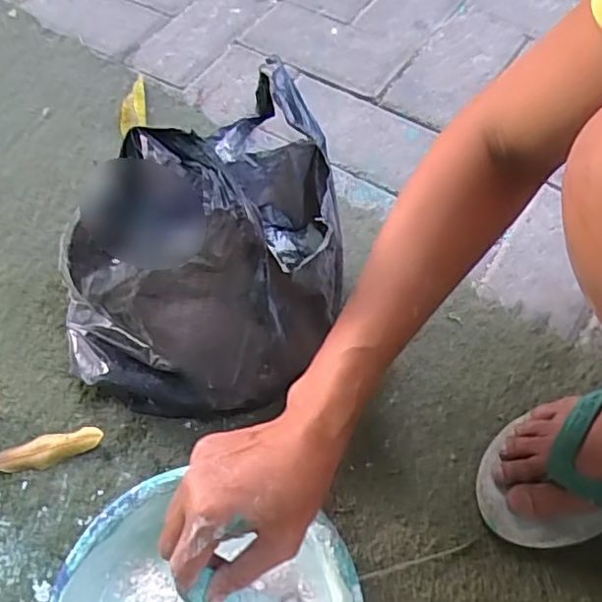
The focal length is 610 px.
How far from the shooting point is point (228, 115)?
27.89 inches

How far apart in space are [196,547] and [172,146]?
0.776 feet

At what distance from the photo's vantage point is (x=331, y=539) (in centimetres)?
40.2

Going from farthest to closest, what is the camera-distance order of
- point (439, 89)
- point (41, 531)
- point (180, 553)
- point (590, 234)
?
point (439, 89), point (41, 531), point (180, 553), point (590, 234)

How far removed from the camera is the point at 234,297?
0.42 meters

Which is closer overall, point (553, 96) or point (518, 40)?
point (553, 96)

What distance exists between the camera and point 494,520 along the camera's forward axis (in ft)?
1.52

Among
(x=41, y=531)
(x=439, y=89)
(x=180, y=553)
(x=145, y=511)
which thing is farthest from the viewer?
(x=439, y=89)

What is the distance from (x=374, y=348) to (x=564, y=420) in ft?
0.71

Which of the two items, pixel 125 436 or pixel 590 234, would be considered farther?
pixel 125 436

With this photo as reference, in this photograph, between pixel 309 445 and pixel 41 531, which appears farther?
pixel 41 531

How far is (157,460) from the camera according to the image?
1.627ft

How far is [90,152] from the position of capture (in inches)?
26.67

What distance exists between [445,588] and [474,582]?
23 mm

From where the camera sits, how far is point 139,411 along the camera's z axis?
0.52 m

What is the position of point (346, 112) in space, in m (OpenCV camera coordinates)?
(0.054, -0.222, 0.712)

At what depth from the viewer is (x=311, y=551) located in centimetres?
41.2

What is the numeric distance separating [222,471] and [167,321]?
13.2 cm

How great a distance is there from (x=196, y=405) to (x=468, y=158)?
285 mm

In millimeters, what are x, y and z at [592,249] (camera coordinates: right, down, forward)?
(95, -17, 198)

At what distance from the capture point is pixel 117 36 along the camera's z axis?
0.79 meters

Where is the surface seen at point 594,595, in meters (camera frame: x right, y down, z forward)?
(0.216, 0.216, 0.445)
